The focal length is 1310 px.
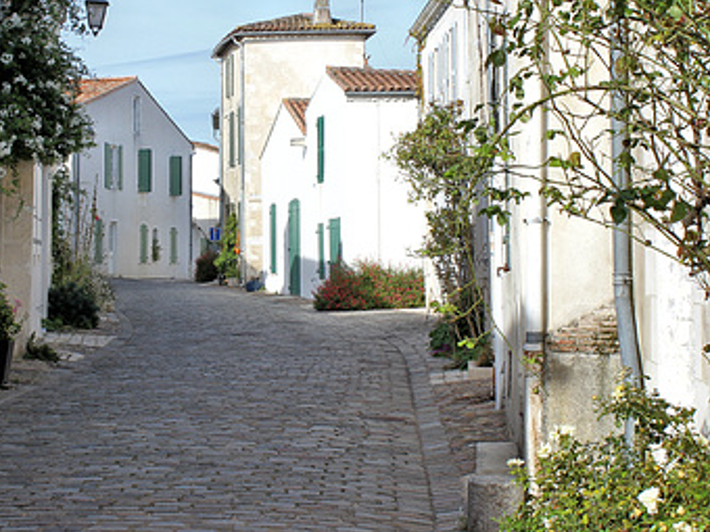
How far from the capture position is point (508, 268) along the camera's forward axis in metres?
9.16

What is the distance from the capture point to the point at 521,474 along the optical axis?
5.88 meters

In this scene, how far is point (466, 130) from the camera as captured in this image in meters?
4.79

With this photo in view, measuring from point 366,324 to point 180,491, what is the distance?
13645 mm

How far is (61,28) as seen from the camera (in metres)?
15.9

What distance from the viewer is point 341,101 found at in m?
27.2

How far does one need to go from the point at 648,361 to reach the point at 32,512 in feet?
11.1

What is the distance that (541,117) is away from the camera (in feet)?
24.8

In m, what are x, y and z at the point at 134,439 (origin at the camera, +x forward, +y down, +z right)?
(9.98, 1.32, -1.68)

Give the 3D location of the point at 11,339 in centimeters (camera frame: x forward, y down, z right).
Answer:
(1334, 76, -353)

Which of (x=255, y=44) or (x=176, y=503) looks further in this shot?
(x=255, y=44)

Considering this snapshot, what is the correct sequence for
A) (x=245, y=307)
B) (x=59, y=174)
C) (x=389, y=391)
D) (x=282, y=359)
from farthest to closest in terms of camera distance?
(x=245, y=307), (x=59, y=174), (x=282, y=359), (x=389, y=391)

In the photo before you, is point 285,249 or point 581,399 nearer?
point 581,399

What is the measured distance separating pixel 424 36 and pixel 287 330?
6.09 metres

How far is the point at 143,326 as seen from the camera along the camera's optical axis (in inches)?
845

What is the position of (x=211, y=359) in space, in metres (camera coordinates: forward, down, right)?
(16.16, 1.16, -1.76)

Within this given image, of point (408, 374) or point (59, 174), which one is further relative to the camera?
point (59, 174)

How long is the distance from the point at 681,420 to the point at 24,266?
1165cm

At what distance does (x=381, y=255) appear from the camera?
2668cm

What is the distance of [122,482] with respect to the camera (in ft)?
26.7

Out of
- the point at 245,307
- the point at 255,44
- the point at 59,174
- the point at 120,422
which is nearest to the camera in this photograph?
the point at 120,422

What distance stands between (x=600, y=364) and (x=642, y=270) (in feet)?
2.59

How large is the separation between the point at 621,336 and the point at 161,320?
56.5ft
